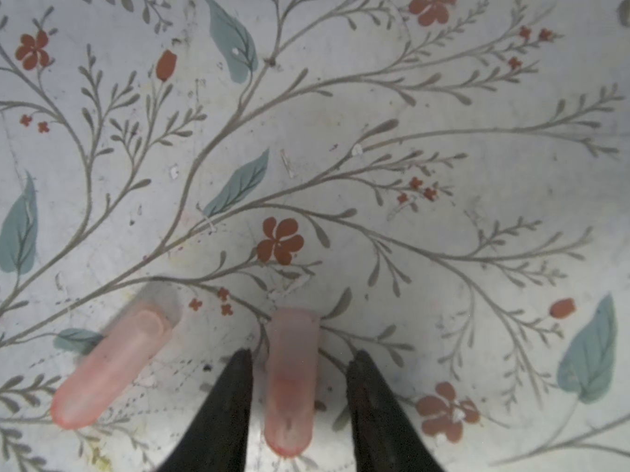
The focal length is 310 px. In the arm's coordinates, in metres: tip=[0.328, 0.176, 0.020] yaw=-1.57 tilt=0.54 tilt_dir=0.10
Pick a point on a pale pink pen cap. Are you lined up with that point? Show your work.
Pale pink pen cap: pixel (292, 367)
Going straight down, the gripper lands at: (299, 359)
Gap right in the image ≈ -0.003 m
Gap up in the image ≈ -0.002 m
Image right, in the arm's axes = (cos(yaw), sin(yaw)) = (cos(-1.57), sin(-1.57)) = (0.001, -1.000)
Image up, in the arm's axes = (-sin(yaw), cos(yaw)) = (1.000, 0.001)
Move = gap right · image right + gap up · image up = -0.003 · (0.001, -1.000) + (-0.002) · (1.000, 0.001) = (-0.002, 0.003) m
New position = tip + move = (0.328, 0.176) + (-0.002, 0.003) = (0.326, 0.179) m
Distance to move = √((-0.002)² + 0.003²) = 0.004 m
Lined up (within 0.02 m)? 0.004 < 0.02, so yes
